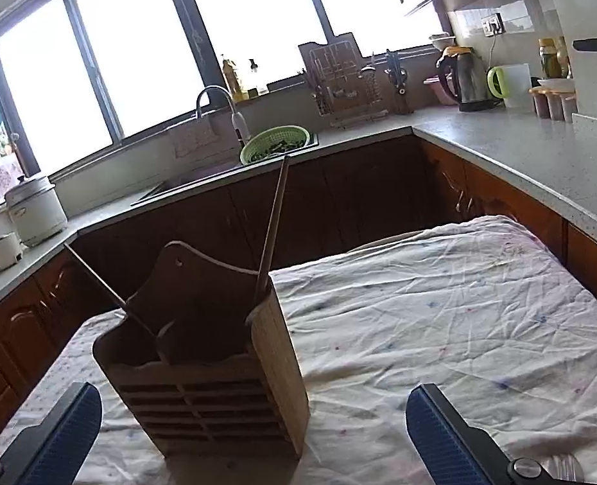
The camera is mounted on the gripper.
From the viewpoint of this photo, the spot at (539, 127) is 0.88m away.
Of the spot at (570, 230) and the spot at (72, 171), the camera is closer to the spot at (570, 230).
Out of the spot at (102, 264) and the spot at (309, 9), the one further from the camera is the spot at (309, 9).
